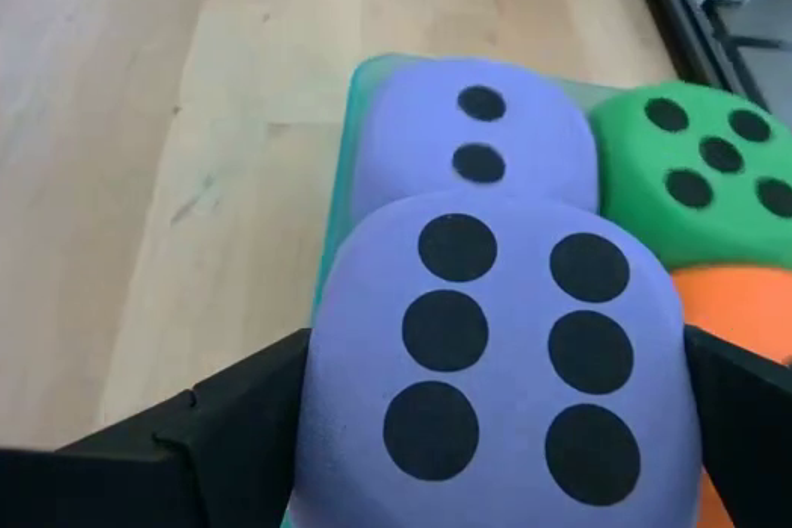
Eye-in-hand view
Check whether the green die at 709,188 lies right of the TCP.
yes
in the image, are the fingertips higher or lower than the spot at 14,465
In the image, the fingertips appear higher than the spot at 14,465.
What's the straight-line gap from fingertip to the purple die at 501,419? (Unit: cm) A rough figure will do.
The gap is 3 centimeters.
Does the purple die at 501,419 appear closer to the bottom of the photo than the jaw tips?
Yes.
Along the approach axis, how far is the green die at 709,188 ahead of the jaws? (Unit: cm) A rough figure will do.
6 centimeters in the pointing direction.
